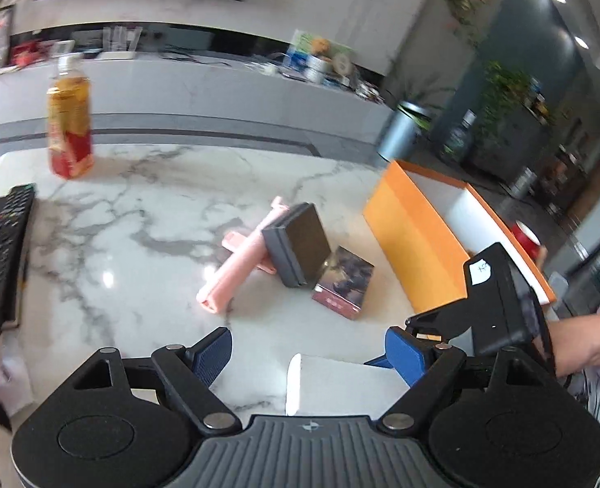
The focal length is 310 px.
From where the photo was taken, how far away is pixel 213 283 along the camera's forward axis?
275mm

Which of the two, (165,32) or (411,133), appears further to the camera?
(411,133)

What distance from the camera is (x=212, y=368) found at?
0.356 ft

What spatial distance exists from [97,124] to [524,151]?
3.810 metres

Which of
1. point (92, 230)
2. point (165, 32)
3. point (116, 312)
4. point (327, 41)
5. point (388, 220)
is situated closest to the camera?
point (116, 312)

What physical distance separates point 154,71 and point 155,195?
4.195ft

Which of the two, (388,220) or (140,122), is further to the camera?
(140,122)

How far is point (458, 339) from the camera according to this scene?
8.03 inches

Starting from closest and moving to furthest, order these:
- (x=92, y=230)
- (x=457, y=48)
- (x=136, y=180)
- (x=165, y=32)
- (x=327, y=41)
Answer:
(x=92, y=230)
(x=136, y=180)
(x=165, y=32)
(x=327, y=41)
(x=457, y=48)

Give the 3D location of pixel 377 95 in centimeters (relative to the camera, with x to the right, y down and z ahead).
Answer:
(51.4, -101.6, 185.2)

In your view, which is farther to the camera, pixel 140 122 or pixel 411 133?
pixel 411 133

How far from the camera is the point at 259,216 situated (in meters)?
0.418

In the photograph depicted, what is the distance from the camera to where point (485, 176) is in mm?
2817

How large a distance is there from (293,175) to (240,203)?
0.471 feet

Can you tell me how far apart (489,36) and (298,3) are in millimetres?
1673

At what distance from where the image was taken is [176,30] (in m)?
1.299

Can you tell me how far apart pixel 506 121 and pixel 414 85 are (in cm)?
105.1

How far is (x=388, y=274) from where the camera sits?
0.420 m

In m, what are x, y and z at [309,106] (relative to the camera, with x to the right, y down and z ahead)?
(0.050, -0.819, 1.696)

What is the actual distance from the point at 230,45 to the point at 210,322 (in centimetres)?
176.8

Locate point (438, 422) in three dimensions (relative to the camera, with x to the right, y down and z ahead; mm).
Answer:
(30, 39, 54)

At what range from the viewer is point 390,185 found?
0.452 m

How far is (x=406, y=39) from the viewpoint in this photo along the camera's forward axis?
1724 mm
